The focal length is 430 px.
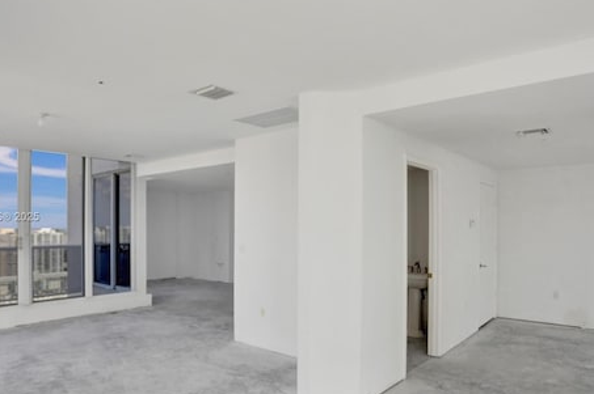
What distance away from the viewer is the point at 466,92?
118 inches

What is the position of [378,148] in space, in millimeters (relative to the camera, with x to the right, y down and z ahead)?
(685, -405, 3696)

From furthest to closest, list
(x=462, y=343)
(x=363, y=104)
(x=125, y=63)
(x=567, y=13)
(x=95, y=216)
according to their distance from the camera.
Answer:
(x=95, y=216)
(x=462, y=343)
(x=363, y=104)
(x=125, y=63)
(x=567, y=13)

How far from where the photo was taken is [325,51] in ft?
9.11

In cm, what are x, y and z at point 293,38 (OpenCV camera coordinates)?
(-2, -92, 258)

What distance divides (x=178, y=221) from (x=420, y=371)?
834 cm

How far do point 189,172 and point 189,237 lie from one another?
4.74m

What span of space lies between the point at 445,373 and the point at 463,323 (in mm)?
1358

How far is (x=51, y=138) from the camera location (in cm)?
549

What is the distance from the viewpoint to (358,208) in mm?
3458

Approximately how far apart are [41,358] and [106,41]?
3.66 meters

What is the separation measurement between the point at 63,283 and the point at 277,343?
3967mm

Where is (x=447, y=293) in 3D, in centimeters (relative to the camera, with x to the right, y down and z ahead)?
(170, 110, 488)

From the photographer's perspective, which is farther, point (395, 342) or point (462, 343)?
point (462, 343)

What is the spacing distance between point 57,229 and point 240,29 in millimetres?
5646

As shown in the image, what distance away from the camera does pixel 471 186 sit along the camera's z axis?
225 inches

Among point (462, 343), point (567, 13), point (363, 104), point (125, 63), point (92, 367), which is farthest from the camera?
point (462, 343)

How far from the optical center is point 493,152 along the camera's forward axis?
5.37 m

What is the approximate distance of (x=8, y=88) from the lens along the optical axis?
3510 mm

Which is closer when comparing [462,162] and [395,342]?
[395,342]

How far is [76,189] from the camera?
7.03 m

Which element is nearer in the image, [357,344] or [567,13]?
[567,13]

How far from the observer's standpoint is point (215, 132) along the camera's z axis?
5.12 meters
